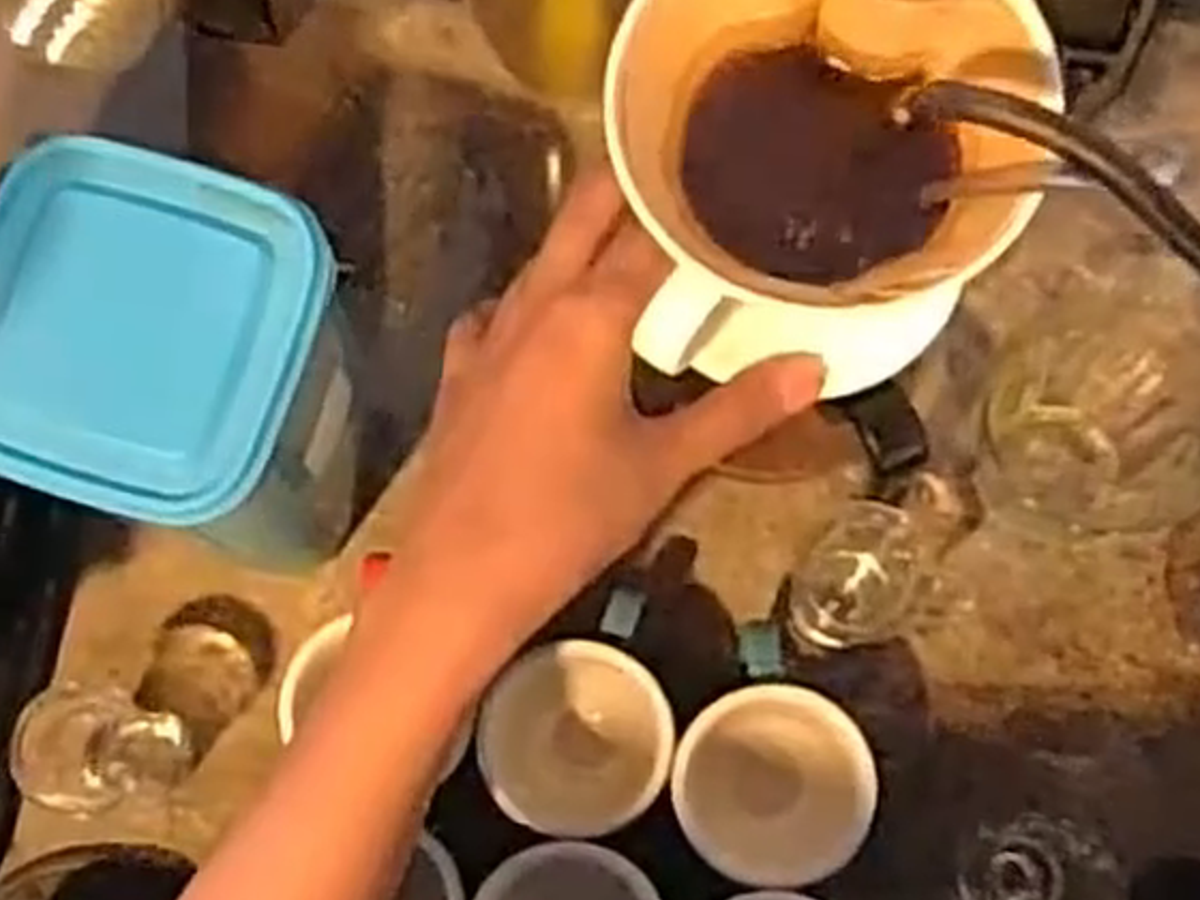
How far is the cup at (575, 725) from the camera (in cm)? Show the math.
Edges: (573, 635), (573, 841)
True span ≈ 7.1 cm
Span in pixels = 841 - 635 = 206 px
Focal length ≈ 1510 px
Depth = focal length * true span / span in pixels = 1510 * 7.1 / 206 = 52.0 cm
